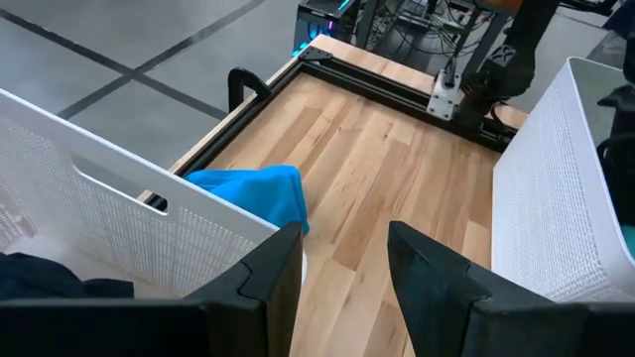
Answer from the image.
### How far forward is the bright blue garment at (257, 193), measured from the fingertips along where the gripper points (metres)?
0.30 m

### How far to the left or right of where the gripper is pointing is the bright blue garment at (257, 193) (metres)?
0.09 m to the left

